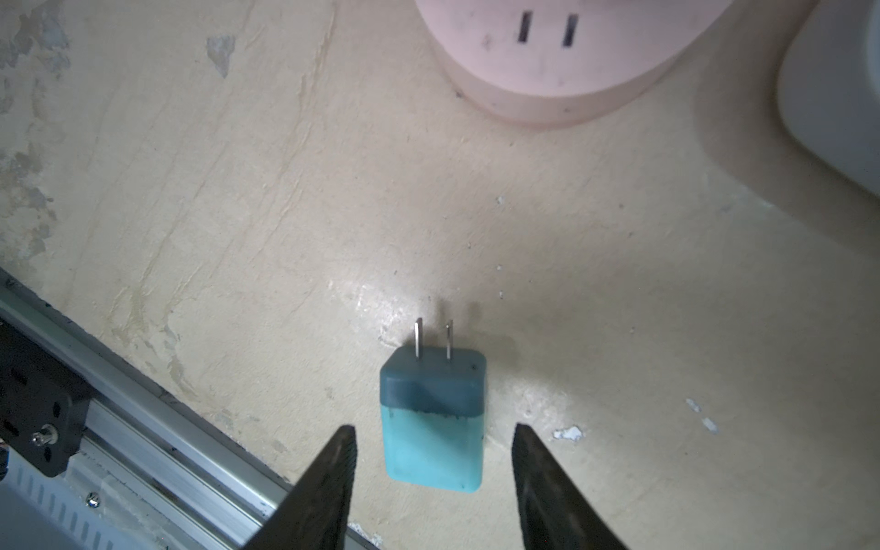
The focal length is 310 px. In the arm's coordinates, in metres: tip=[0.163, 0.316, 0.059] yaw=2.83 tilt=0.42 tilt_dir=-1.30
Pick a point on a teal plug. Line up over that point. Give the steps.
Teal plug: at (432, 381)
Going straight down, the gripper lands at: (444, 410)
Error right in the image ~ -0.005 m
Error up in the image ~ 0.010 m
Image right, in the arm's axes = (cos(yaw), sin(yaw)) = (cos(2.83), sin(2.83)) = (-0.952, 0.307)
Image up, in the arm's axes = (-sin(yaw), cos(yaw)) = (-0.307, -0.952)
Move = error right * image right + error up * image up = -0.005 * (-0.952, 0.307) + 0.010 * (-0.307, -0.952) = (0.002, -0.011) m
Goal = tip + move = (0.163, 0.316) + (0.002, -0.011) = (0.165, 0.305) m
Distance to move = sqrt(0.002**2 + (-0.011)**2) = 0.011 m
Already lined up (within 0.02 m)? 0.011 < 0.02, so yes
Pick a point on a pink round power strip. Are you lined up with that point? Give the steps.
Pink round power strip: at (548, 62)
Going straight down, the gripper lands at: (444, 410)
Error right in the image ~ 0.031 m
Error up in the image ~ 0.107 m
Image right, in the arm's axes = (cos(yaw), sin(yaw)) = (cos(2.83), sin(2.83)) = (-0.952, 0.307)
Image up, in the arm's axes = (-sin(yaw), cos(yaw)) = (-0.307, -0.952)
Move = error right * image right + error up * image up = 0.031 * (-0.952, 0.307) + 0.107 * (-0.307, -0.952) = (-0.062, -0.092) m
Goal = tip + move = (0.163, 0.316) + (-0.062, -0.092) = (0.101, 0.224) m
Distance to move = sqrt((-0.062)**2 + (-0.092)**2) = 0.111 m
Lined up (within 0.02 m)? 0.111 >= 0.02, so no
